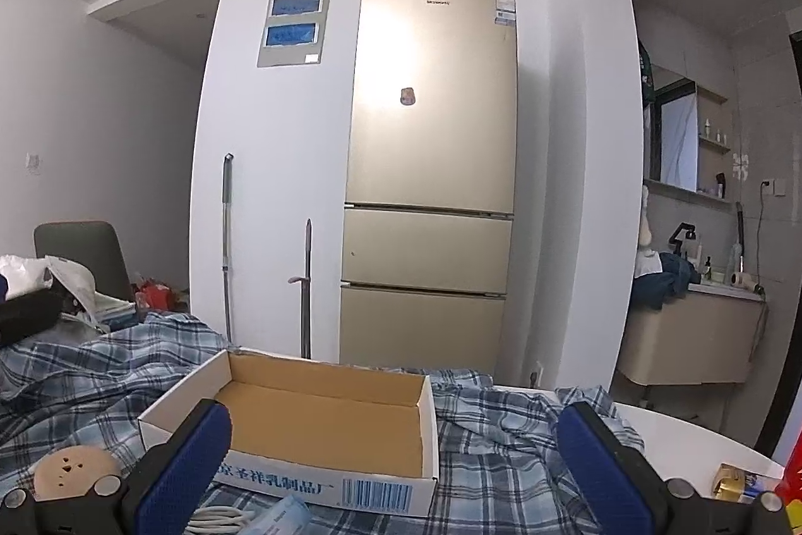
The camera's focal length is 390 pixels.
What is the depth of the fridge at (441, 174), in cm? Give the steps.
Real size ≈ 51.3 cm
Edges: (348, 169), (514, 179)
Size in the image = √((514 - 348)² + (179 - 169)²) = 166 px
Depth = focal length × real size / size in the image = 390 × 51.3 / 166 = 120.5 cm
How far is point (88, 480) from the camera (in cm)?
19.8
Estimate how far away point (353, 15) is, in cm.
150.1
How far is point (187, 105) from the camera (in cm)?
314.2
